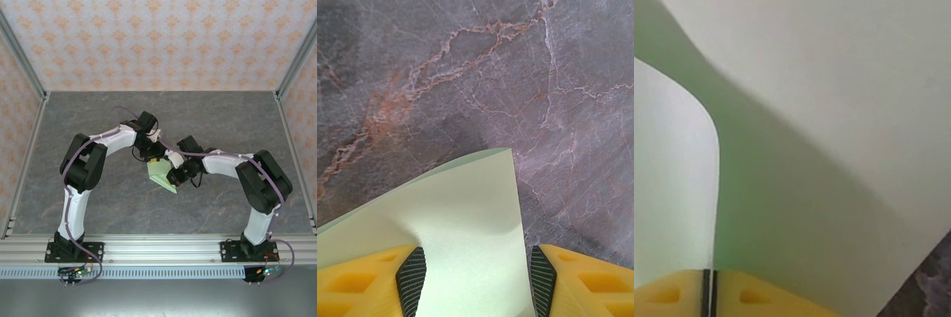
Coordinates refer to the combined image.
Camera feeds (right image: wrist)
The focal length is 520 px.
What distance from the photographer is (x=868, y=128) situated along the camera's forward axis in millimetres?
88

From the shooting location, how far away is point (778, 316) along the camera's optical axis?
77 mm

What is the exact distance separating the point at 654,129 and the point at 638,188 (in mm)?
12

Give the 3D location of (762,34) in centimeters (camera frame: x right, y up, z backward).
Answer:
(-0.5, 2.2, -9.0)

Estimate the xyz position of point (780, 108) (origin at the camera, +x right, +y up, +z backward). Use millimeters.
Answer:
(-2, 9, -91)

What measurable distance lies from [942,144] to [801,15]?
0.03 meters

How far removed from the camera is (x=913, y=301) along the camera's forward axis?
92 mm

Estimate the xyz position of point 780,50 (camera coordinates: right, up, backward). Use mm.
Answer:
(-2, 19, -90)

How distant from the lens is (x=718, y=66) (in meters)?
0.09

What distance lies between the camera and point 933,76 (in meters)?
0.09

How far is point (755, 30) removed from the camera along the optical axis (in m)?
0.09

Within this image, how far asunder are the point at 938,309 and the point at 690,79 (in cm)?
5.8

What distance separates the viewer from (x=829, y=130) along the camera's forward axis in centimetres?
8.9

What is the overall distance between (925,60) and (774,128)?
0.03 metres

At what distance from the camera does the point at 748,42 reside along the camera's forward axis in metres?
0.09

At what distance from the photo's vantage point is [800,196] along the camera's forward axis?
9.2 cm
